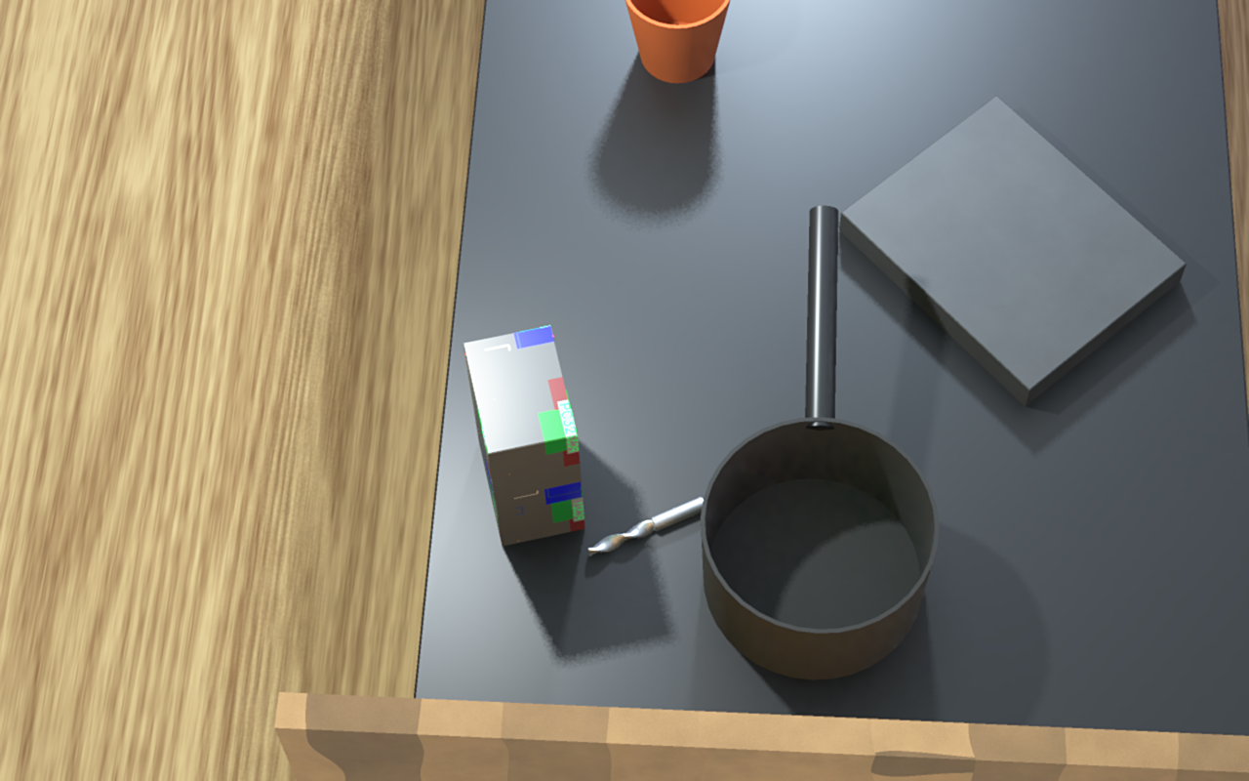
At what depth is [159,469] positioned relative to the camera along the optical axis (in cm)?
271.8

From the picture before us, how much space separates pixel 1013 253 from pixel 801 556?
0.305 meters

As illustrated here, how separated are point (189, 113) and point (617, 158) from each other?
3.575 ft

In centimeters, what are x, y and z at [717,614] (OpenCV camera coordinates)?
(6.8, 16.4, 177.9)

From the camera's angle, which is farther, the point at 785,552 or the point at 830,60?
the point at 830,60

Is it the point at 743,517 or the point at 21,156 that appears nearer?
the point at 743,517

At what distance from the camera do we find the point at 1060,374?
1885mm

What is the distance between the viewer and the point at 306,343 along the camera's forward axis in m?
2.790

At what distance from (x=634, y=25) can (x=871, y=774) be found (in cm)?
85.8

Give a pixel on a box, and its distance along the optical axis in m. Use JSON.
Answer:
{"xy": [1011, 249], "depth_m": 1.917}

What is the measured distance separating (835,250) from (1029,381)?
0.611 ft

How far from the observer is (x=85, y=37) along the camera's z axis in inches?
118.15

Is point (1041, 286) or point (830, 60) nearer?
point (1041, 286)

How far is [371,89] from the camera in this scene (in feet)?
9.697

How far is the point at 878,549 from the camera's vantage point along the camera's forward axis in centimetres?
182.3

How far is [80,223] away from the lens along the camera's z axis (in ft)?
9.427

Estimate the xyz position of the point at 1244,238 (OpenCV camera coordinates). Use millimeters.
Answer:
(723, -177, 2831)

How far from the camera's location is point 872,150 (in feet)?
6.550
